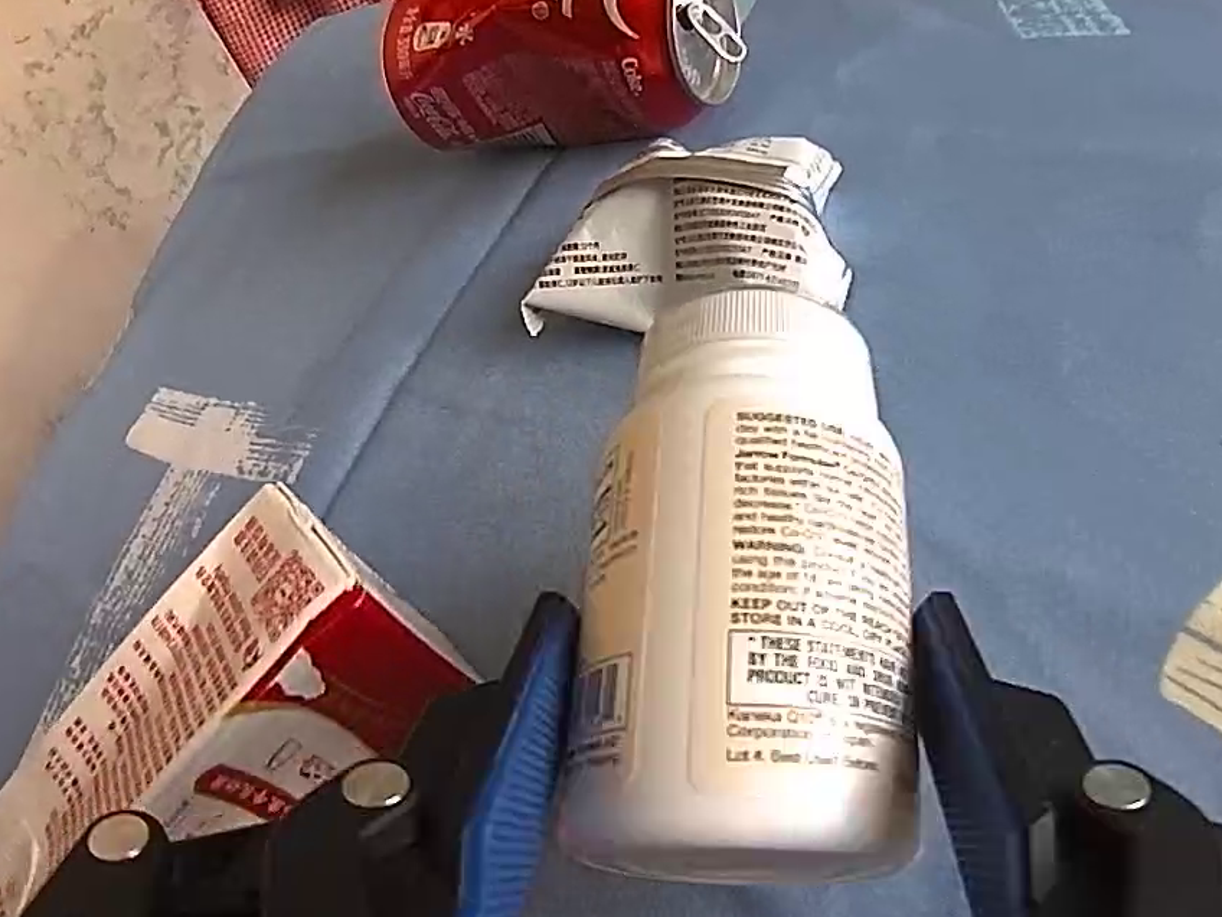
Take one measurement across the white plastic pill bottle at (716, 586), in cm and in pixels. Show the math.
Real size ≈ 4.2 cm
Edges: (585, 586), (910, 586)
Apparent size = 910 − 585 = 325 px
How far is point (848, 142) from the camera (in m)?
0.25
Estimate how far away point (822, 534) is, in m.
0.11
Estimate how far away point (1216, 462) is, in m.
0.16
